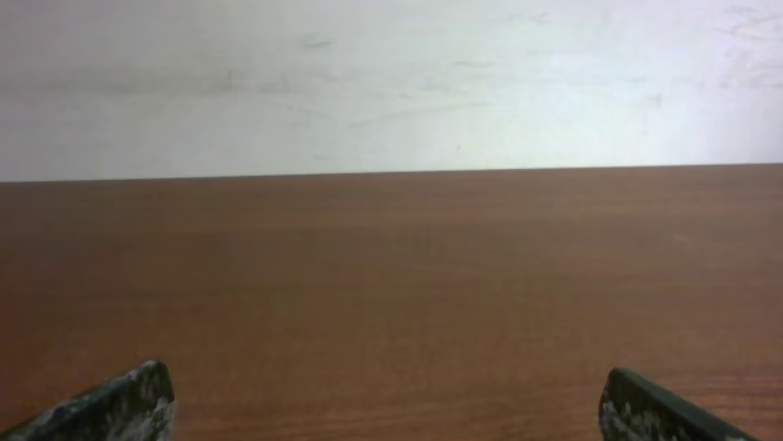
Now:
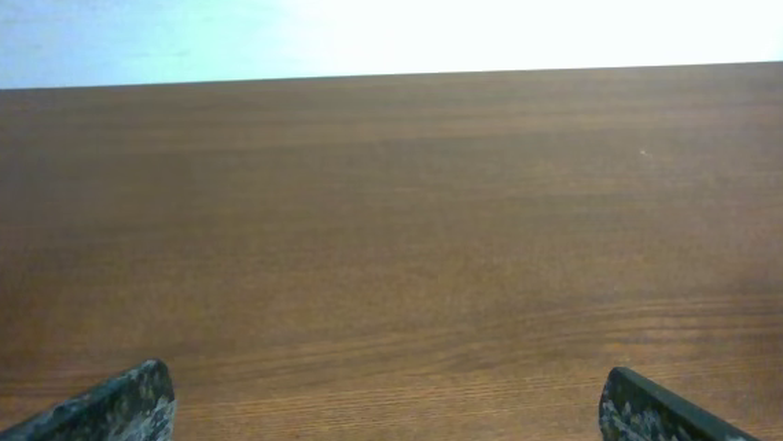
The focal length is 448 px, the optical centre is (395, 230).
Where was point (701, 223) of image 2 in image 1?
[754, 301]
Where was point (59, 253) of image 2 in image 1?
[87, 316]
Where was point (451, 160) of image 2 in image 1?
[481, 242]
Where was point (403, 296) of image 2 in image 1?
[435, 365]
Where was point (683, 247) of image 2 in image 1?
[739, 325]
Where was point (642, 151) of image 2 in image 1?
[676, 236]
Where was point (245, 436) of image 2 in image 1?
out of view
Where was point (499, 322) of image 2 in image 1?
[543, 395]
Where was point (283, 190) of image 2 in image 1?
[314, 265]
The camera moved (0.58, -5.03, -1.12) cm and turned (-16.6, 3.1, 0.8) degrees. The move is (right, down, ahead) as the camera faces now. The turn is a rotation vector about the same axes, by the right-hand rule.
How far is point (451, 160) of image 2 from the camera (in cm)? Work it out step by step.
Same point in image 1: (481, 242)
Lens distortion: small
Corrected for the turn = (481, 242) rotated by (16.6, -3.1, -0.8) degrees = (458, 109)
Disparity in y = 109 - 160 = -51 px
Pixels from centre = 109 - 230 = -121 px
Depth = (focal length * move down - pixels from centre * move ahead) / disparity = (448 * (-5.03) - (-121) * (-1.12)) / (-51) = (-2253.44 - 135.52) / (-51) = -2388.96 / (-51) = 46.8 cm
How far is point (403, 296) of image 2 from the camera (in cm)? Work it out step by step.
Same point in image 1: (435, 365)
Lens distortion: small
Corrected for the turn = (435, 365) rotated by (16.6, -3.1, -0.8) degrees = (410, 231)
Disparity in y = 231 - 296 = -65 px
Pixels from centre = 231 - 230 = 1 px
Depth = (focal length * move down - pixels from centre * move ahead) / disparity = (448 * (-5.03) - 1 * (-1.12)) / (-65) = (-2253.44 - (-1.12)) / (-65) = -2252.32 / (-65) = 34.7 cm
